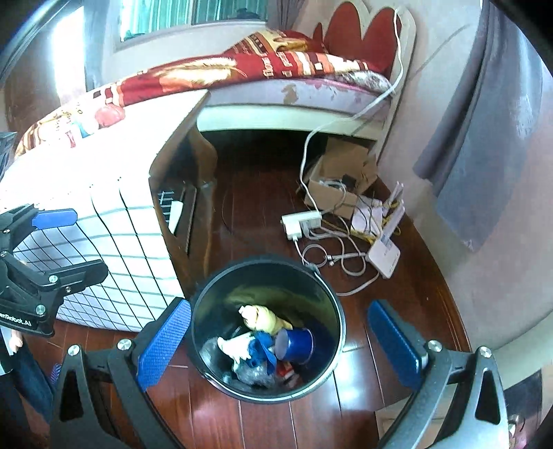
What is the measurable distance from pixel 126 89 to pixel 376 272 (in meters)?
1.100

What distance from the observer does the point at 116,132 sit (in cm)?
29.0

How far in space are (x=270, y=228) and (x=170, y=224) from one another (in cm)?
34.4

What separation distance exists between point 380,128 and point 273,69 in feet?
1.709

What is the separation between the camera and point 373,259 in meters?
0.642

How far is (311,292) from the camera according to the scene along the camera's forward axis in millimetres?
373

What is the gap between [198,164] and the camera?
665 mm

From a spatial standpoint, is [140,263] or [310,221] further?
[310,221]

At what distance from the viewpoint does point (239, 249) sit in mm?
685

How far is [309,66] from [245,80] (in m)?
0.231

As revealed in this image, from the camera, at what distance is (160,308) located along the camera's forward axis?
1.026ft

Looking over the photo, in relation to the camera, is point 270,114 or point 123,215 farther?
point 270,114

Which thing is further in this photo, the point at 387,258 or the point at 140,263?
the point at 387,258

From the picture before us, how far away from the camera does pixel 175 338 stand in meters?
0.087

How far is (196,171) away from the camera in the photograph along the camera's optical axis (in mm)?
689

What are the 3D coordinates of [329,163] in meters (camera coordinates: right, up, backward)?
(0.234, 0.345, -0.921)

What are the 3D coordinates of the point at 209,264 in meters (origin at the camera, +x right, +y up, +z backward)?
(-0.189, -0.071, -0.551)
